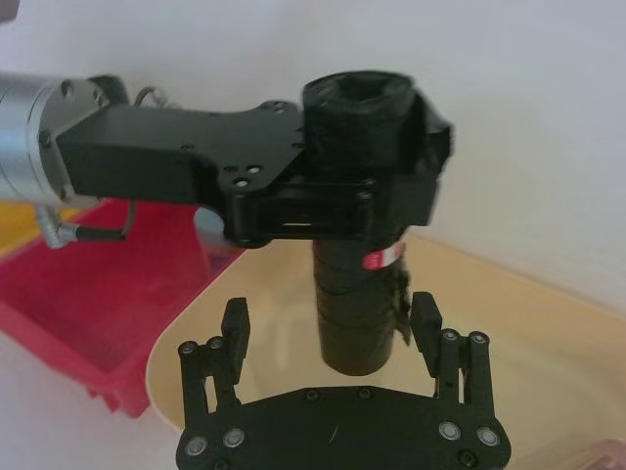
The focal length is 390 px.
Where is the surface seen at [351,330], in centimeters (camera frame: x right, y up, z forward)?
(1.8, -4.6, 18.6)

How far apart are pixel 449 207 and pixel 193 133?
262 mm

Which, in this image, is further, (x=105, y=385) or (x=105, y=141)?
(x=105, y=385)

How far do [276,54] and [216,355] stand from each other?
0.30 metres

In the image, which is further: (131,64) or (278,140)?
(131,64)

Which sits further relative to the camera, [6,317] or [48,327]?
[48,327]

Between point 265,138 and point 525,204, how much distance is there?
248mm

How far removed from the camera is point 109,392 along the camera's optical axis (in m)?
0.25

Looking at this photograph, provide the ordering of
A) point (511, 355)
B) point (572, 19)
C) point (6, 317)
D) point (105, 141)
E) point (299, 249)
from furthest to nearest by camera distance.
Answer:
point (299, 249)
point (511, 355)
point (6, 317)
point (572, 19)
point (105, 141)

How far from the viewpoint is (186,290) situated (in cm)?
40.5

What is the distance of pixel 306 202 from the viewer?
12.3cm

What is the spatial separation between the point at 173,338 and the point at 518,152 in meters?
0.29

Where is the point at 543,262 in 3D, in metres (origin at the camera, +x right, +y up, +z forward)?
(0.197, -0.024, 0.329)

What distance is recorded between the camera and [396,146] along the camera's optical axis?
4.95 inches

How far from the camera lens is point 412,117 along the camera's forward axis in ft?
0.42

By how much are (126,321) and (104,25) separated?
1.092ft

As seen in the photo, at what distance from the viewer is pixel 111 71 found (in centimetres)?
47.0

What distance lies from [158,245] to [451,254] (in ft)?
1.06

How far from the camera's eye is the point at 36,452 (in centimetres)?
29.1

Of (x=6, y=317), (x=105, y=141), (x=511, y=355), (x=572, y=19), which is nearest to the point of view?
(x=105, y=141)

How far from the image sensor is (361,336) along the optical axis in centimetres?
18.8

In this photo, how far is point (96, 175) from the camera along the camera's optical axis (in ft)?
0.47

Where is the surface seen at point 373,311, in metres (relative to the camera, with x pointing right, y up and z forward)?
(0.027, -0.036, 0.178)
